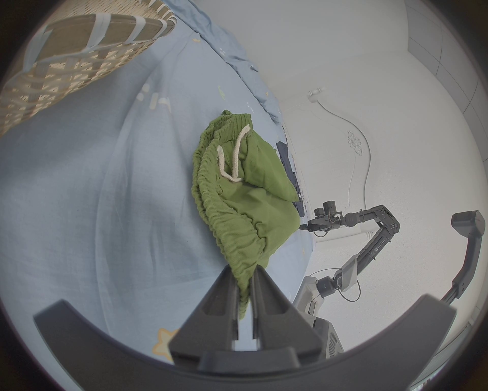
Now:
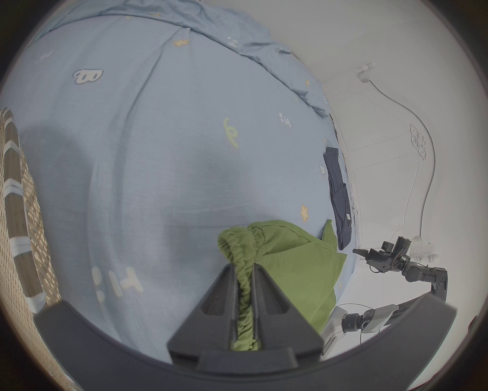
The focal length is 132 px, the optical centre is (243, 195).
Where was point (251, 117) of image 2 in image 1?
[231, 94]
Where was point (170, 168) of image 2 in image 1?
[195, 86]
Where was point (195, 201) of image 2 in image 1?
[206, 106]
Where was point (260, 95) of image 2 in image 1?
[236, 87]
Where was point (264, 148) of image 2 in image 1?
[239, 111]
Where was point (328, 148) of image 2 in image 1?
[279, 142]
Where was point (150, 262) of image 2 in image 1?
[179, 111]
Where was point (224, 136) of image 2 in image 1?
[219, 92]
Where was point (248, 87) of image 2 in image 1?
[230, 80]
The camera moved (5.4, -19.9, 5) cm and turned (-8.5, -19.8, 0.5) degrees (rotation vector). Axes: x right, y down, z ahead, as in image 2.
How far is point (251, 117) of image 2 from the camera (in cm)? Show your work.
Match in image 1: (231, 94)
Lens distortion: too large to triangulate
Depth ~ 22.7 cm
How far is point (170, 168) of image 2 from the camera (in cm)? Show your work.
Match in image 1: (195, 86)
Lens distortion: too large to triangulate
Depth ~ 12.9 cm
